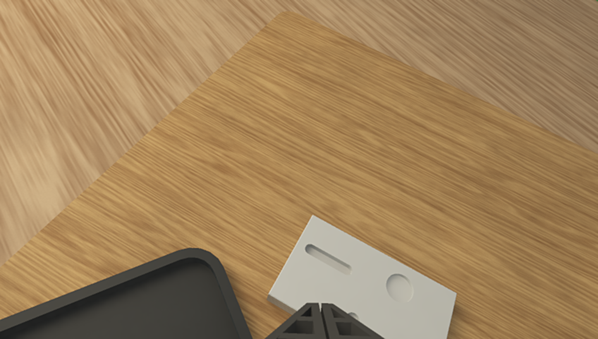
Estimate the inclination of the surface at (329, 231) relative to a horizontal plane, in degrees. 0
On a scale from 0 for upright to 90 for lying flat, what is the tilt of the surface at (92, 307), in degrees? 90
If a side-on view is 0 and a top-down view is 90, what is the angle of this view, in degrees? 55
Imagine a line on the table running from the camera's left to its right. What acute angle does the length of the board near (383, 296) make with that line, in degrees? 27
